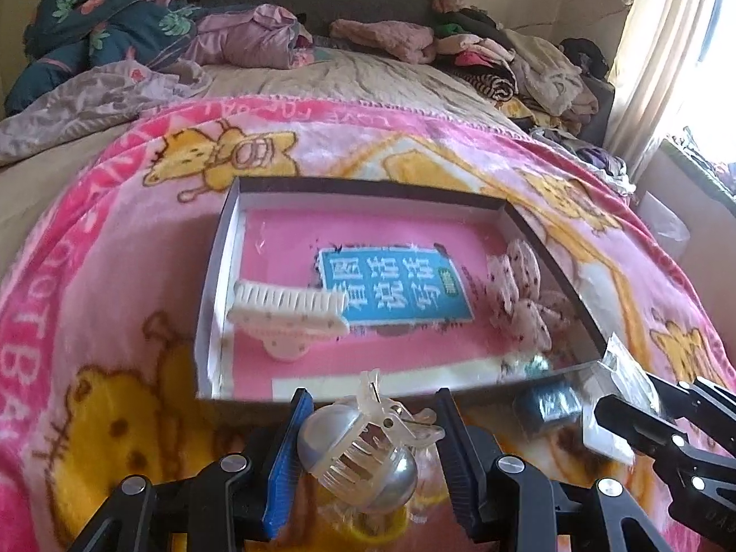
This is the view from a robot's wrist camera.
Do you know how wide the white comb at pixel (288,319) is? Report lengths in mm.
48 mm
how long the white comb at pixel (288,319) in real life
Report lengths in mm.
75 mm
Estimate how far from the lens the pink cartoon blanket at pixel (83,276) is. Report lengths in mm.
219 mm
